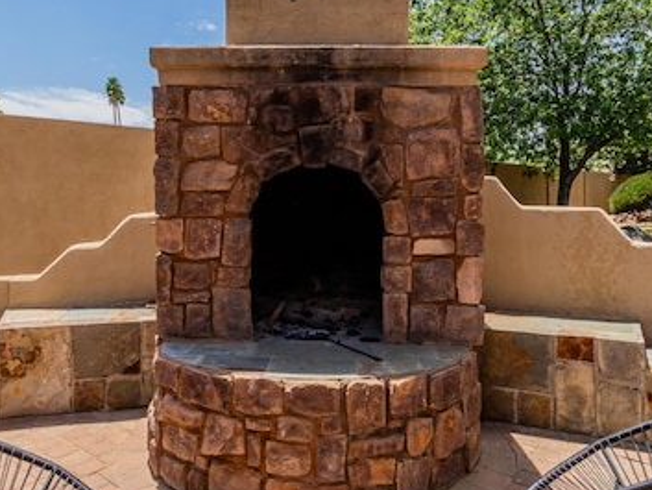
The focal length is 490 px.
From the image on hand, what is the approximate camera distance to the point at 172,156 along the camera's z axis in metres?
3.77

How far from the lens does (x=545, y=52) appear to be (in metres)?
9.68

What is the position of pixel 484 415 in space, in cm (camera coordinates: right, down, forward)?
(147, 155, 470)

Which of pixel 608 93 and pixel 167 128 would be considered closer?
pixel 167 128

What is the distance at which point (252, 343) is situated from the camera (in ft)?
12.9

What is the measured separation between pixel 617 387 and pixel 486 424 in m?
1.15

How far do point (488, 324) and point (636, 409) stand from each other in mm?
1299

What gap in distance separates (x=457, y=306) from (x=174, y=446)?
7.69 ft

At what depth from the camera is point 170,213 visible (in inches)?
151

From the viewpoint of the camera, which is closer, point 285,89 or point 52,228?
point 285,89

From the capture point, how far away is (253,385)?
3.30 meters

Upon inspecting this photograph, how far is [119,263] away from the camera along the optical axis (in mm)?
5475

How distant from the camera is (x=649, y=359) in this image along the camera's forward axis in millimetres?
4389

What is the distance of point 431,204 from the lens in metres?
3.80

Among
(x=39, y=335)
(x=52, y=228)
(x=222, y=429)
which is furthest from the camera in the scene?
(x=52, y=228)

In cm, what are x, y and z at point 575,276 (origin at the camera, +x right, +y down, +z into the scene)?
(250, 29, 497)

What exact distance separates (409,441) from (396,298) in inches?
40.0

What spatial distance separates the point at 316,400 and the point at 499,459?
5.85 feet

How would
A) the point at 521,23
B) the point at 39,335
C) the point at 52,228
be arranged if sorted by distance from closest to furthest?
the point at 39,335 → the point at 52,228 → the point at 521,23

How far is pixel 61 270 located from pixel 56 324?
0.86 m

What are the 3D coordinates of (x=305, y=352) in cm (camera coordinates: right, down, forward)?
(-16, 80, 380)

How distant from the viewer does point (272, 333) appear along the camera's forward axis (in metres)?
4.19

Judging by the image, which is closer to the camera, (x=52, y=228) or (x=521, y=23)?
(x=52, y=228)
